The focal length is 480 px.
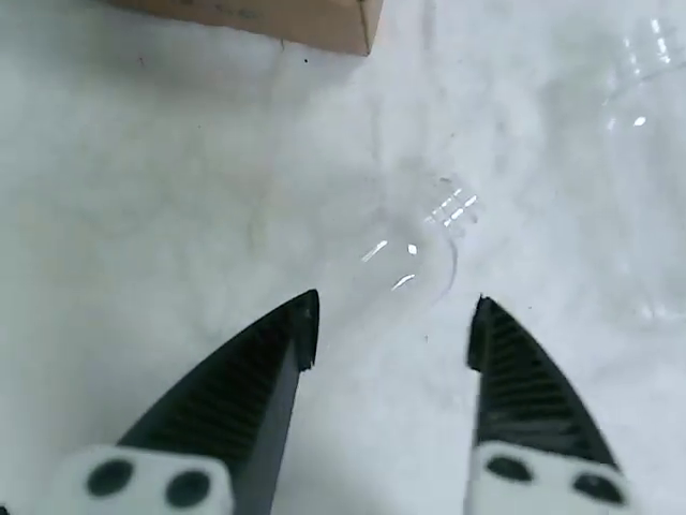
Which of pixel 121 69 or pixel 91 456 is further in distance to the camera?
pixel 121 69

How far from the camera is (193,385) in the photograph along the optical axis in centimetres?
9.7

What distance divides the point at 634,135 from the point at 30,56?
0.785 feet

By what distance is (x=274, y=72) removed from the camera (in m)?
0.188

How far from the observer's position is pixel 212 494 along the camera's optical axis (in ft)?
0.230

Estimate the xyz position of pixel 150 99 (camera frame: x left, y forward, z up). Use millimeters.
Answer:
(81, 196, 64)

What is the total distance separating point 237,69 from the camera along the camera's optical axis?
18.9 centimetres

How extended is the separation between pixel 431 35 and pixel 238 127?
0.267 ft

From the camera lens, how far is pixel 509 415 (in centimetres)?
9.0

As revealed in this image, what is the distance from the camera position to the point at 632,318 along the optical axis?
7.18 inches

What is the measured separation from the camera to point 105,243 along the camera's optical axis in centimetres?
20.1

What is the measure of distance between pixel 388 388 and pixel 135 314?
109mm

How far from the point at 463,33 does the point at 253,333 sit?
13.5 centimetres

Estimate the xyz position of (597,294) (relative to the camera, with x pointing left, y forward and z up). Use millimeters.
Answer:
(-93, 183, -14)

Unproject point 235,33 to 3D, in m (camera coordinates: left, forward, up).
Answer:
(0.045, 0.190, 0.088)

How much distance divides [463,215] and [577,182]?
1.69 inches

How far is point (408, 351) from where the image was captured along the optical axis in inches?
7.51

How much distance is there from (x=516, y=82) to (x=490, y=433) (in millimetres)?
139

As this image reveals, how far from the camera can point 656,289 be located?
0.181m

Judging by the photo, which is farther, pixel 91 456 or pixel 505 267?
pixel 505 267

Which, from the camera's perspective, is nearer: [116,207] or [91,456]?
[91,456]
